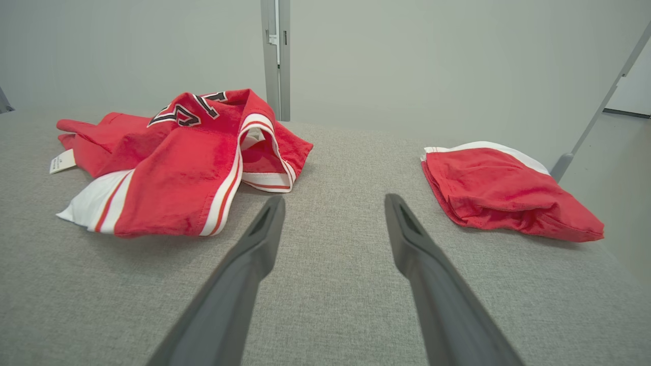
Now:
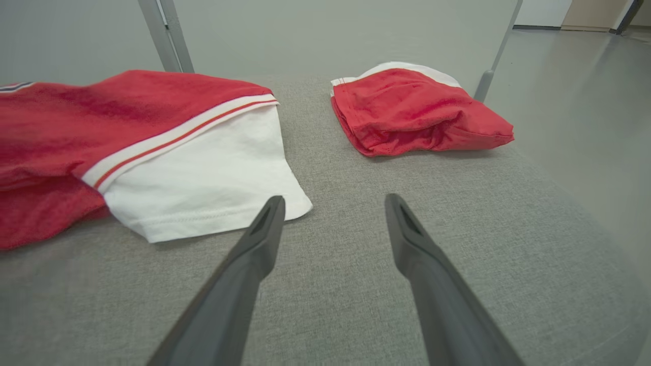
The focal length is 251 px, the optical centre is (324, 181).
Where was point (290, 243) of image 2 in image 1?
[390, 288]
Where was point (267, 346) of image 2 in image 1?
out of view
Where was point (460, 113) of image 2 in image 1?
[554, 204]
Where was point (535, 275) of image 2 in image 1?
out of view
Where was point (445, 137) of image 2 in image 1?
[536, 223]
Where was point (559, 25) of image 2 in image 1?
[648, 114]
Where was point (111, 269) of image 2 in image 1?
hidden
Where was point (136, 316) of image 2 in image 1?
[265, 317]
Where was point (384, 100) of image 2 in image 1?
[478, 176]
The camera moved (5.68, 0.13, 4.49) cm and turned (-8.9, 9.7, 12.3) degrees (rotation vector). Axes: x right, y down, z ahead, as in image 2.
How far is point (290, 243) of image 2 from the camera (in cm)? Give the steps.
Match in image 1: (390, 288)
Lens distortion: small
Without the rotation = (390, 288) rotated by (8.9, -9.7, -12.3) degrees = (360, 231)
Shift in x = 360 − 290 = 70 px
Pixels from centre = 360 − 324 = 36 px
Depth = (focal length × move right − pixels from centre × move ahead) / shift = (251 × 5.68 − 36 × 4.49) / 70 = (1425.68 − 161.64) / 70 = 1264.04 / 70 = 18.1 cm
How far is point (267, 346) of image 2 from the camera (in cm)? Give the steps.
Match in image 1: out of view, so can't triangulate
Estimated depth ≈ 14.2 cm
